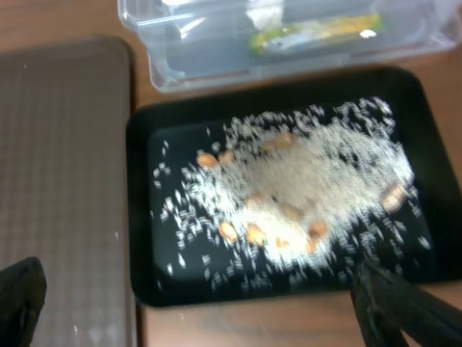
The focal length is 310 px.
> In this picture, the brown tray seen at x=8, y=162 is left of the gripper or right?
Should be left.
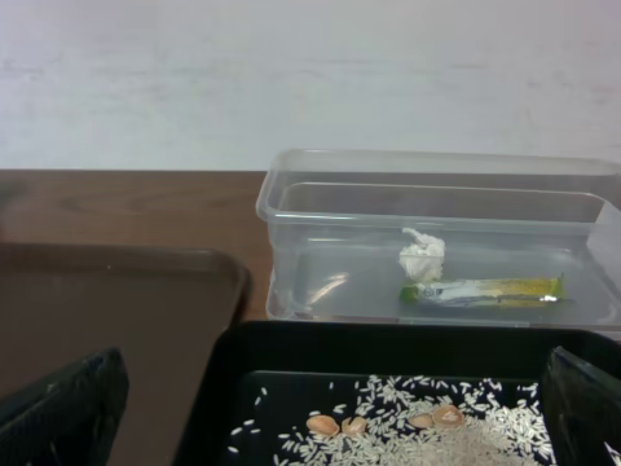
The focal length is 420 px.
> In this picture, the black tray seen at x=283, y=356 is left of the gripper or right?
Should be left.
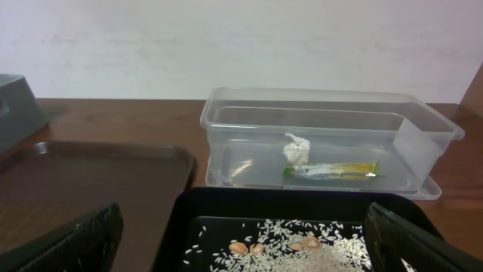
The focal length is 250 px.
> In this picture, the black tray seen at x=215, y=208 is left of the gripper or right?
Should be left.
